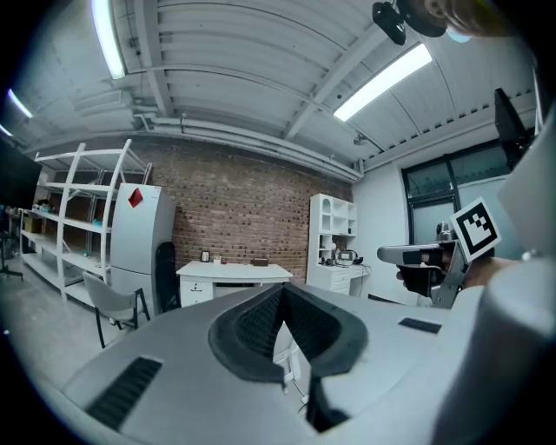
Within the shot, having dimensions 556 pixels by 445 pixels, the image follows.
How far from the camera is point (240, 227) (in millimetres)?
1795

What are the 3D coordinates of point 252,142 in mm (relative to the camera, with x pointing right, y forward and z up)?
(-395, 1691, 1116)

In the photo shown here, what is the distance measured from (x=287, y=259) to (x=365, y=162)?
2.529 metres

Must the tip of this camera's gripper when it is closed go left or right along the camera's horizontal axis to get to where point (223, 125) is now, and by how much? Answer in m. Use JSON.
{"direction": "left", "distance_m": 0.732}

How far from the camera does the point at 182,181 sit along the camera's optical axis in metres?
1.531

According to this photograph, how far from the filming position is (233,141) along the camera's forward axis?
1.663 meters

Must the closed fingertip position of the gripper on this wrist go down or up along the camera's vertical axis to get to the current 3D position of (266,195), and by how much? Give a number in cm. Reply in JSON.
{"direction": "up", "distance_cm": 43.8}

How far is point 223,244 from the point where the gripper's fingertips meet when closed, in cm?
178.0

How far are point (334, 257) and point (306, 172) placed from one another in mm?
1575

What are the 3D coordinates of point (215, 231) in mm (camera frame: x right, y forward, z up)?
(-877, 1658, -156)

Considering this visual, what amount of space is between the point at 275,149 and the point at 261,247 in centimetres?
148.8

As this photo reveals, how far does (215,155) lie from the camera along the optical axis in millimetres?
1732

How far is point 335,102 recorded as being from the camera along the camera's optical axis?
1262mm

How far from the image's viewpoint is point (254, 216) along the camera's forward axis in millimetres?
1884

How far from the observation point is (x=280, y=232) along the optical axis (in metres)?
2.021

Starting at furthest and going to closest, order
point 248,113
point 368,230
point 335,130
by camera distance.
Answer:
point 368,230 → point 335,130 → point 248,113

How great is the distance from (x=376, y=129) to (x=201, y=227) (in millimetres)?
2994

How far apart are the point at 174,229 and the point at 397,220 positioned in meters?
3.408

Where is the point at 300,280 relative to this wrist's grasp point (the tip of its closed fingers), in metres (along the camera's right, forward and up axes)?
(0.328, 1.961, -0.958)

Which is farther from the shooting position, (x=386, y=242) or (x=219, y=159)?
(x=386, y=242)

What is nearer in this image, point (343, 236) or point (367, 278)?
point (367, 278)

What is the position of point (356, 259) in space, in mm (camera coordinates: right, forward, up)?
(1268, 1948, -654)

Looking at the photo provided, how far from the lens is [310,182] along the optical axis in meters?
2.336

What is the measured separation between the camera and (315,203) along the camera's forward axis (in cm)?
208.0

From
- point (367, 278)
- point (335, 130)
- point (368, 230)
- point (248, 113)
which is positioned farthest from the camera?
point (368, 230)

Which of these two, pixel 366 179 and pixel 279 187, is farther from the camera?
pixel 366 179

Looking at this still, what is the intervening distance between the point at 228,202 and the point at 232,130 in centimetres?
96.4
